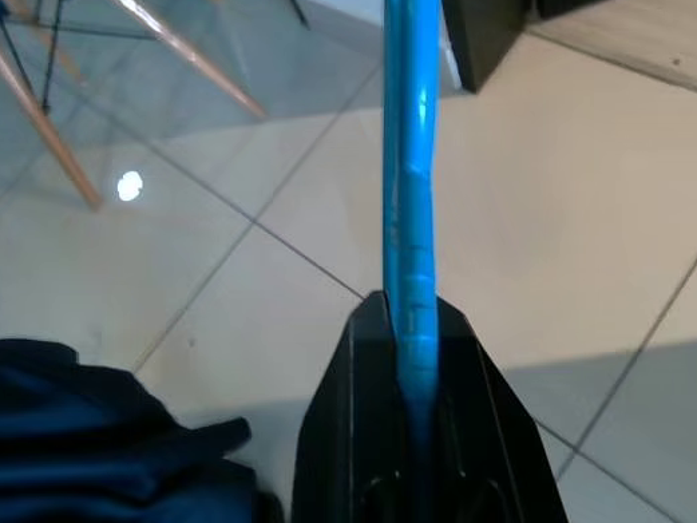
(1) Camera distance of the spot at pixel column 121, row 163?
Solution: 1131 millimeters
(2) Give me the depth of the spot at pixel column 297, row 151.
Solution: 1013 millimeters
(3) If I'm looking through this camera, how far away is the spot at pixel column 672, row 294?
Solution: 748 millimeters
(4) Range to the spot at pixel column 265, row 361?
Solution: 886 millimeters
